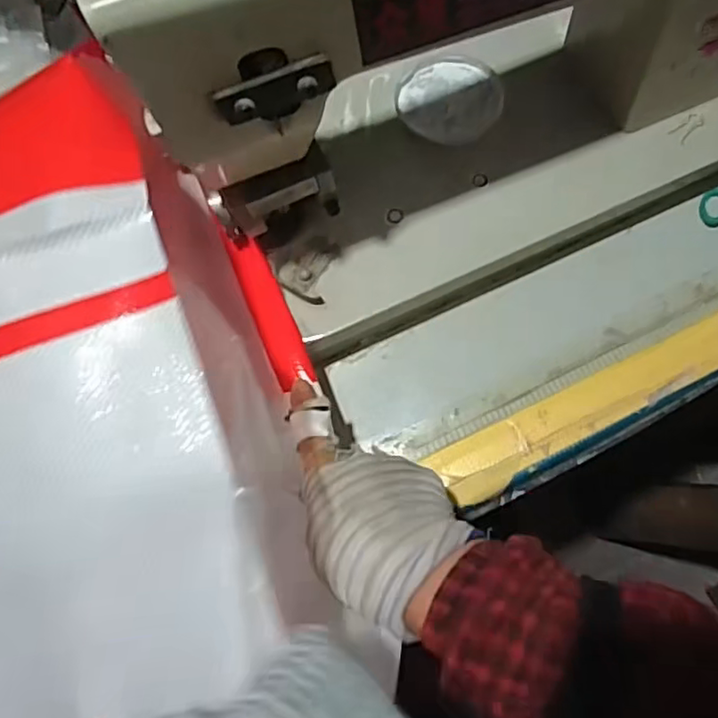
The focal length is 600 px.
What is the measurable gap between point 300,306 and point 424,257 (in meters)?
0.10

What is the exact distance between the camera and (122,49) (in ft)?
0.85

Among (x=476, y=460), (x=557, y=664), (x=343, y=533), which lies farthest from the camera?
(x=476, y=460)

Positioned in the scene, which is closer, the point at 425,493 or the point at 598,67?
the point at 425,493

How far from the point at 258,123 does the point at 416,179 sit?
18.1 cm

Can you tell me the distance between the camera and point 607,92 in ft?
1.52

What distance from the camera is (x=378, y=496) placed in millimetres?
356

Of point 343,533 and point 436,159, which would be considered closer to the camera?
point 343,533

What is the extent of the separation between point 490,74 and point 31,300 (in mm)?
386

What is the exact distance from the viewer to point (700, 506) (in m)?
0.81

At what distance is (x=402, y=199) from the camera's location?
0.47m

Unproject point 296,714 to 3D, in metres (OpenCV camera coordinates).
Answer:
(-0.018, 0.118, 0.225)

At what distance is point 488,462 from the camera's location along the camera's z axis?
0.45 m

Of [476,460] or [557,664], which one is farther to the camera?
[476,460]

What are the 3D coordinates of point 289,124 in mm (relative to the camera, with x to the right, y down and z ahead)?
(-35, -131, 329)

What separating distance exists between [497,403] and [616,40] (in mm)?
316

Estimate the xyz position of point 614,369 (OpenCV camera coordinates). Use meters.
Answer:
(0.208, 0.007, 0.460)

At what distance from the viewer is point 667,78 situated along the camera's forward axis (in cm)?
40.8

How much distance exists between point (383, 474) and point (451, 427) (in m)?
0.11

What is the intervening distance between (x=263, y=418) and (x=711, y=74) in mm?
431

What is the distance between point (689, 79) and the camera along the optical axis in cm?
42.1

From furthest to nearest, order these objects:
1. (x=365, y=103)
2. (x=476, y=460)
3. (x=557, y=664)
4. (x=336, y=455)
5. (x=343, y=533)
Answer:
(x=365, y=103) > (x=476, y=460) > (x=336, y=455) > (x=343, y=533) > (x=557, y=664)

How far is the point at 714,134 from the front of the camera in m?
0.44
